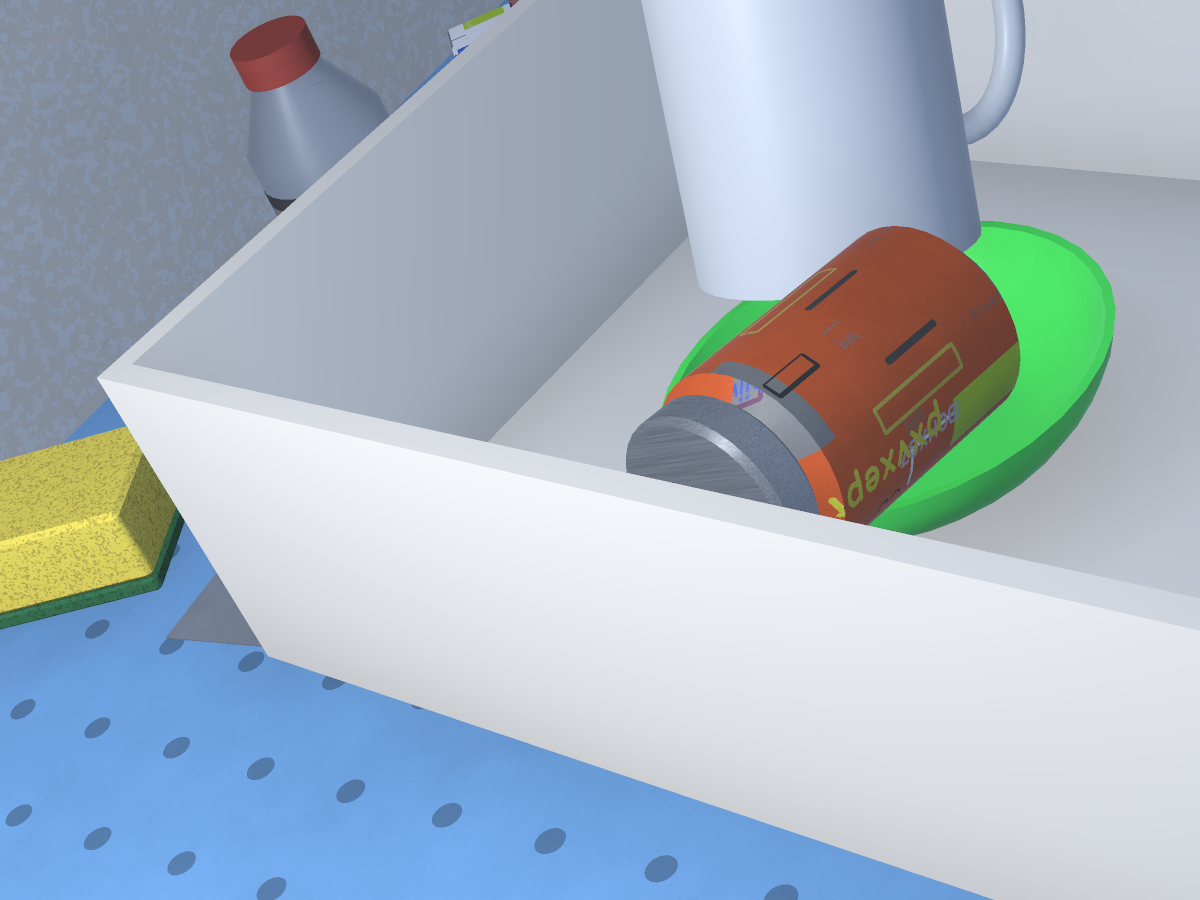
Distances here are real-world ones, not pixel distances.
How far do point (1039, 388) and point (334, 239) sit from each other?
0.231 m

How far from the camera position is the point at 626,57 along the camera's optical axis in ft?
2.920

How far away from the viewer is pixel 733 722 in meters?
0.647

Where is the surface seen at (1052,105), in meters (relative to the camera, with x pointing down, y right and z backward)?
(-0.118, 0.155, -0.851)

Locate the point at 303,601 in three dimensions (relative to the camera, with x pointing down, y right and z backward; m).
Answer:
(0.047, -0.093, -0.774)

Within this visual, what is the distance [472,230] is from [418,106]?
0.163ft

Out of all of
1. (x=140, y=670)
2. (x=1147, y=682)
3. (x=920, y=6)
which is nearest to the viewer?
(x=1147, y=682)

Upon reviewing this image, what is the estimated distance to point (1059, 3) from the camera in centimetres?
81.7

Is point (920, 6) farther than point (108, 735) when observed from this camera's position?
No

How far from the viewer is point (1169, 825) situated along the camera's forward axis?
1.803ft

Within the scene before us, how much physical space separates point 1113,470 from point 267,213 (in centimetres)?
81.0

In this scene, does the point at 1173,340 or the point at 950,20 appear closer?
the point at 1173,340

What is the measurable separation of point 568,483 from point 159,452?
0.196 meters

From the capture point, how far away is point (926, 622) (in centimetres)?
55.7

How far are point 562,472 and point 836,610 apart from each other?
8.6cm

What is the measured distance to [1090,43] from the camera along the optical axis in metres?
0.821

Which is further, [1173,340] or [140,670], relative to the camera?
[140,670]

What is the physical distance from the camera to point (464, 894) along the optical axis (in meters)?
0.698

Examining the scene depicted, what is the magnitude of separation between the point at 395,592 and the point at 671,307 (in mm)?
210

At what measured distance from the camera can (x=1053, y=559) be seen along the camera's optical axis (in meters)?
0.710

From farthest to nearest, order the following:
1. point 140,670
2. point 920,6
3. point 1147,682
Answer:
1. point 140,670
2. point 920,6
3. point 1147,682

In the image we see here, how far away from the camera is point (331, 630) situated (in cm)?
77.5

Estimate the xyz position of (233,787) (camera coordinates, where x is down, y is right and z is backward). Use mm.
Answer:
(106, -115, -776)
